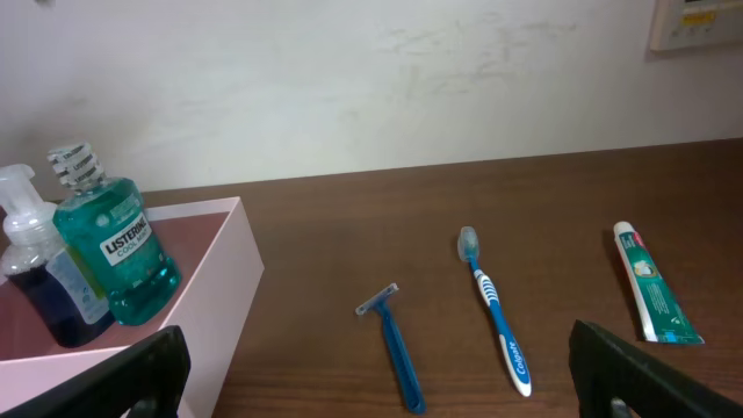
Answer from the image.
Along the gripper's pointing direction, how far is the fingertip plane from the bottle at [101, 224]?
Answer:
Roughly 215 millimeters.
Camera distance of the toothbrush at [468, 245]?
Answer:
Roughly 385 millimeters.
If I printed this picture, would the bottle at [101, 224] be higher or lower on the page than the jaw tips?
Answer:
Higher.
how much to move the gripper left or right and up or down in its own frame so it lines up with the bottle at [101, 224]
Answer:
Left by 233 millimeters / down by 77 millimeters.
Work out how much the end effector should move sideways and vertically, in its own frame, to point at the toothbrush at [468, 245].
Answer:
Right by 101 millimeters / down by 124 millimeters.
